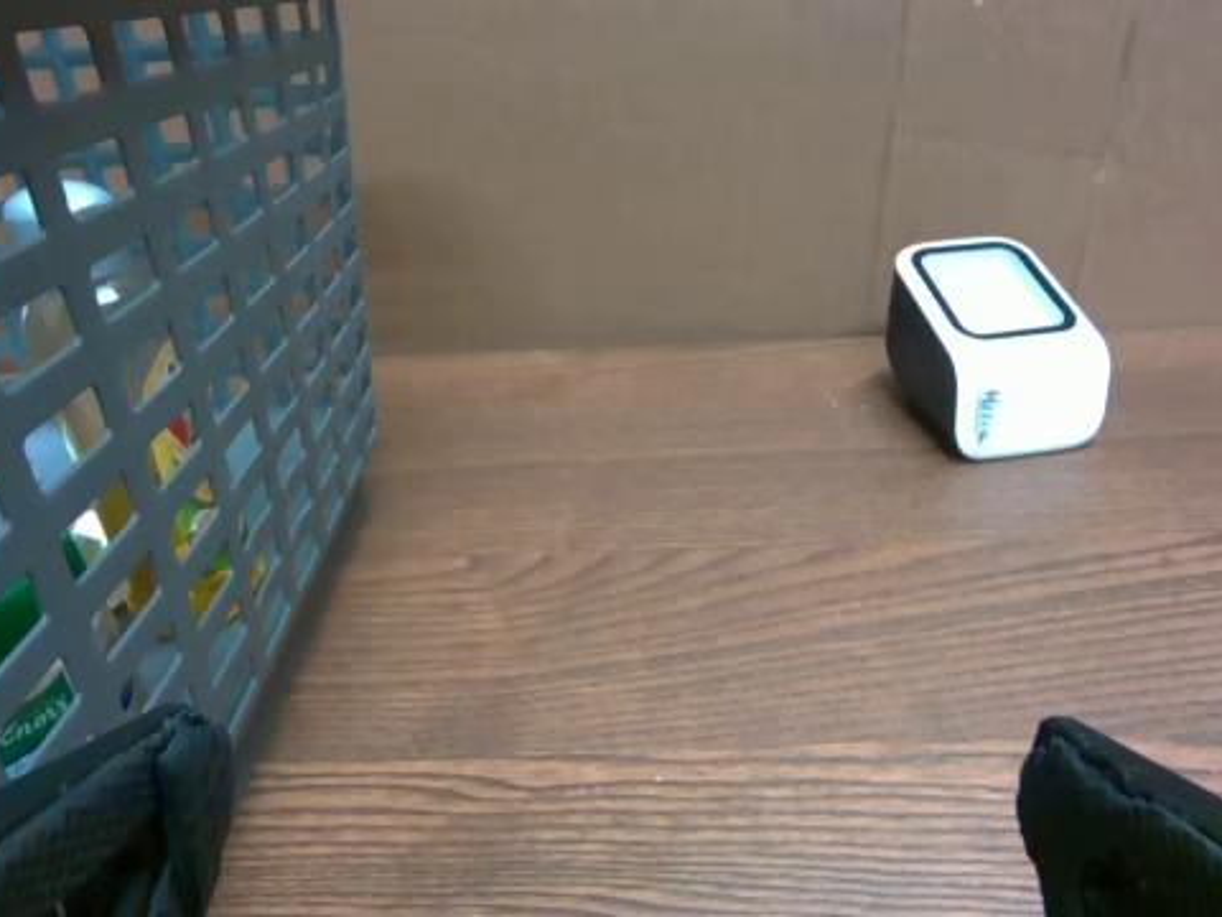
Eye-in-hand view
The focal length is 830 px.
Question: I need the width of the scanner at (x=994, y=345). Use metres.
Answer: I'd put it at 0.122 m.

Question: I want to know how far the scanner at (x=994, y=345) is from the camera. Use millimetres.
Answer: The camera is 441 mm from the scanner at (x=994, y=345).

